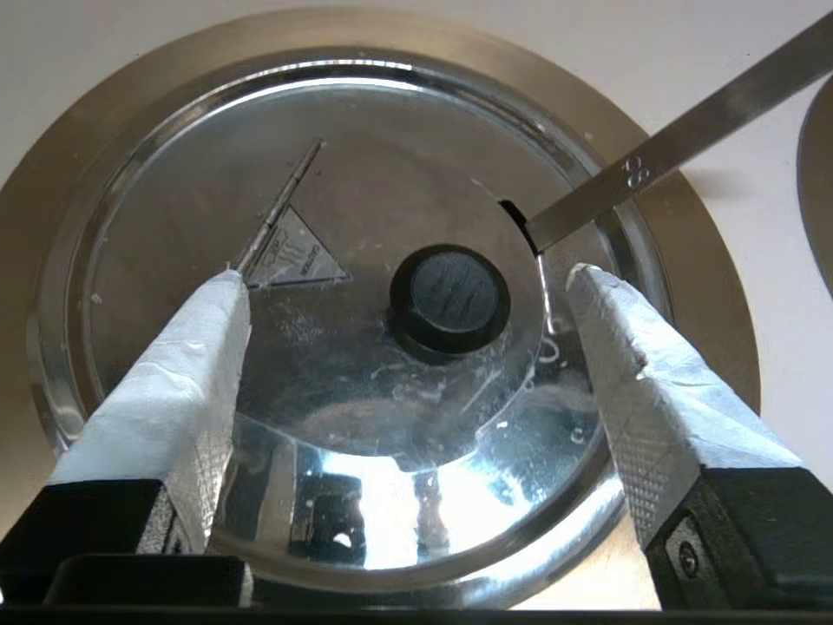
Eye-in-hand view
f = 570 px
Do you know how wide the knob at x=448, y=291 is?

about 4.3 cm

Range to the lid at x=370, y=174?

about 24.1 cm

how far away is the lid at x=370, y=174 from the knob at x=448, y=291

about 7.3 cm

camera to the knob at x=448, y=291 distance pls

about 19.7 cm

